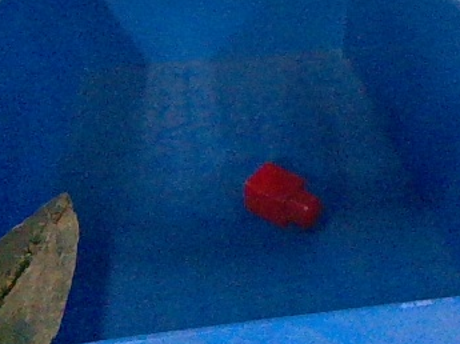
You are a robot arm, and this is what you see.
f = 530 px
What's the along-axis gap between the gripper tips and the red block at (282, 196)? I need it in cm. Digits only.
24.1

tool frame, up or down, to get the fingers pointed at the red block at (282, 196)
down

